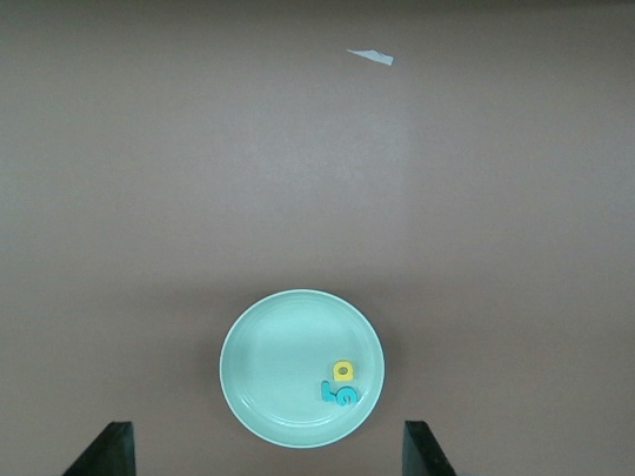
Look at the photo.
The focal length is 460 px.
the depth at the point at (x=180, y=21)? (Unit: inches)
roughly 21 in
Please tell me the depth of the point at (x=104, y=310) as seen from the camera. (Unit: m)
roughly 0.55 m
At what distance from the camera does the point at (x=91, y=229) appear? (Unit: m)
roughly 0.54 m
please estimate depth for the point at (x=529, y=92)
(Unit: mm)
roughly 560 mm
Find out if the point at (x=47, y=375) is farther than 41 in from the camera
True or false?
false
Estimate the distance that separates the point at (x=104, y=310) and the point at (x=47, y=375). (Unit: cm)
roughly 11 cm
